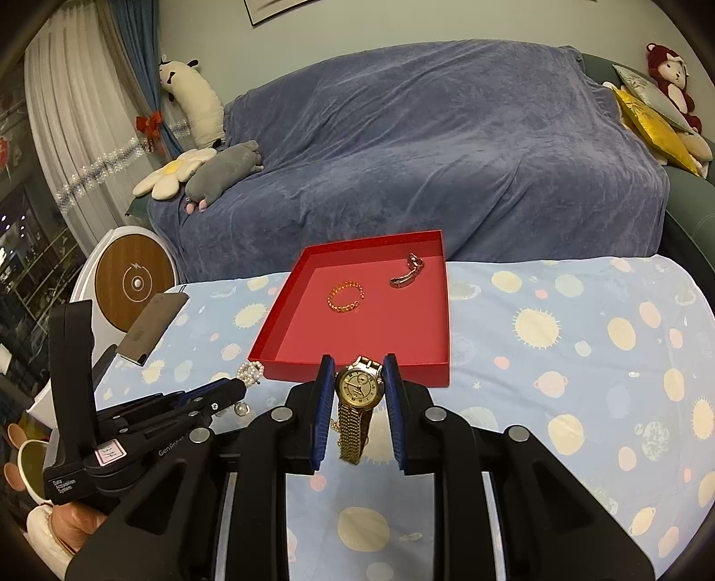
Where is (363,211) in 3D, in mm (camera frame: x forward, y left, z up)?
(840, -16, 246)

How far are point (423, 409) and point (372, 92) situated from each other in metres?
1.27

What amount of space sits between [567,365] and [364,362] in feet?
0.91

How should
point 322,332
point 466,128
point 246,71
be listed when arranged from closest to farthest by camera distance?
point 322,332 < point 466,128 < point 246,71

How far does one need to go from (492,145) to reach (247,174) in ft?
3.60

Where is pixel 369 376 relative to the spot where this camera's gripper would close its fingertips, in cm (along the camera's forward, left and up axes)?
(-1.3, -0.4, -0.1)

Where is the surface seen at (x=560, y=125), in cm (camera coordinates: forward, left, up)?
(71.9, -80.4, 65.1)

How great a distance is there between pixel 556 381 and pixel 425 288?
22.7cm

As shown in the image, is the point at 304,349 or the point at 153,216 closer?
the point at 304,349

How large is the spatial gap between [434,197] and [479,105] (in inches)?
22.67

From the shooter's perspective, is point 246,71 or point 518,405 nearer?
point 518,405

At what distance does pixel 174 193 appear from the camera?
106.3 cm

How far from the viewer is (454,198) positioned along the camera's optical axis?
74.0 centimetres

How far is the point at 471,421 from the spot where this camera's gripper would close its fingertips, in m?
0.19

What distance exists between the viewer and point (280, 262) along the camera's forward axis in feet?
3.37

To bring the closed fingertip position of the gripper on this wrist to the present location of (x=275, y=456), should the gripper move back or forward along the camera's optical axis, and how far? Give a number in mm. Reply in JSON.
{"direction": "back", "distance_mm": 68}

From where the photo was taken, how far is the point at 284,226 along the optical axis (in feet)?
3.08

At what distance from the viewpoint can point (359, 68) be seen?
1.02 metres

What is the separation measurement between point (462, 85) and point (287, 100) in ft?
2.95

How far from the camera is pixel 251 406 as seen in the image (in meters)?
0.32

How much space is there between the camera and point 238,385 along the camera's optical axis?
7.72 inches

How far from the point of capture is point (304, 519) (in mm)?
200

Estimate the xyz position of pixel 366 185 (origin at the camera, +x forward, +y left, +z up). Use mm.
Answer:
(811, -27, 323)

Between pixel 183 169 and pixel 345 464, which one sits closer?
pixel 345 464

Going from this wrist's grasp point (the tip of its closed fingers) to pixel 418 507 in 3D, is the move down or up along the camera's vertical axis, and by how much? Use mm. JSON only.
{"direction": "down", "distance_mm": 164}

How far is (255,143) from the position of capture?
1.21m

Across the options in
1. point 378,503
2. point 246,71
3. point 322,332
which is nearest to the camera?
point 378,503
